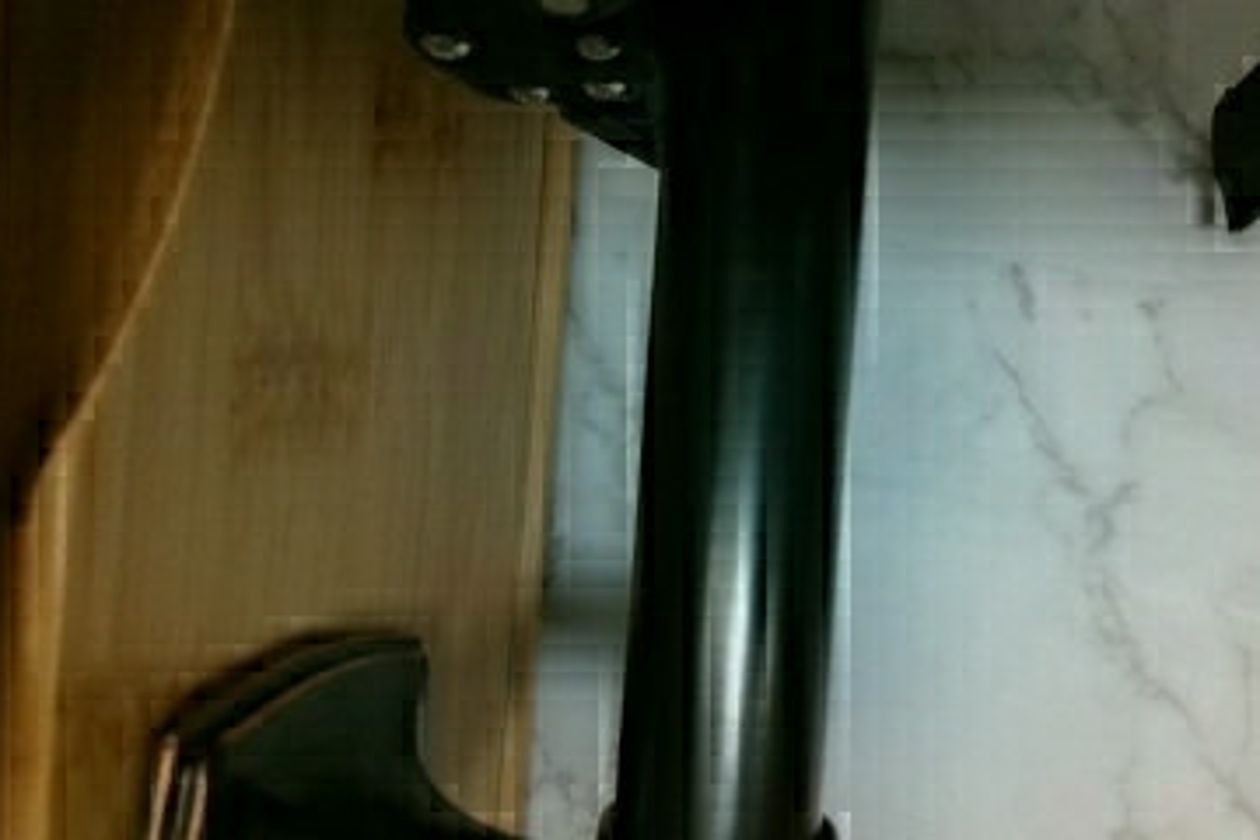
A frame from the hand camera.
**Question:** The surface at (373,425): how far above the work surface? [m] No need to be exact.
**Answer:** 0.07

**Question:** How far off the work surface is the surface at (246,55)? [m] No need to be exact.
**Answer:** 0.10

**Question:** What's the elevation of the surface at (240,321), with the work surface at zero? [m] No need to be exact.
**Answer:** 0.10

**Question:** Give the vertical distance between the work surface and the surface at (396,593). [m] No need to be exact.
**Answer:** 0.06

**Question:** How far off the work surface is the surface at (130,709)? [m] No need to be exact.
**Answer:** 0.11

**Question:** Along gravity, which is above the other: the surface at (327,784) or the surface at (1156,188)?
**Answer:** surface at (327,784)

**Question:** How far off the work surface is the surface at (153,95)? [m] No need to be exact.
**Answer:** 0.11

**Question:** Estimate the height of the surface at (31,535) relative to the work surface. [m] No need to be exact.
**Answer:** 0.12

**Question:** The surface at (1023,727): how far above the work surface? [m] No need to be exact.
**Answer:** 0.00

